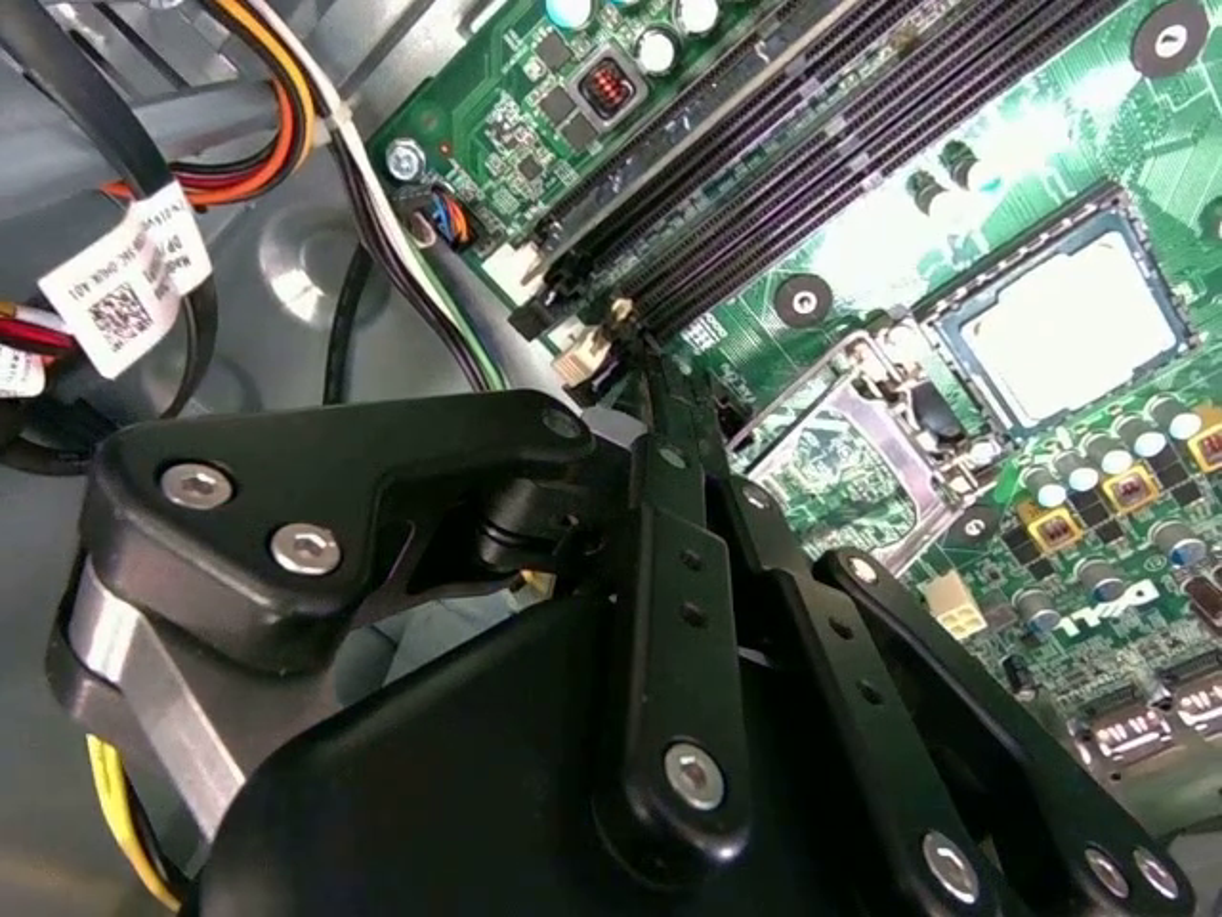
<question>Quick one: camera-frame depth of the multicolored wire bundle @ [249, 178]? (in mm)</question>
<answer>around 124 mm</answer>
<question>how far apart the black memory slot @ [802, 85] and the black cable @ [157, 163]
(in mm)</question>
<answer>around 103 mm</answer>
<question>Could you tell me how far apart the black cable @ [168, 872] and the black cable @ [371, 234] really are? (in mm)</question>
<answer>around 129 mm</answer>
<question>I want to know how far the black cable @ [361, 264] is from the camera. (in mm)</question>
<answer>around 168 mm</answer>
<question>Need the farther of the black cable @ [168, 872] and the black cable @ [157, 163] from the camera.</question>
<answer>the black cable @ [168, 872]</answer>
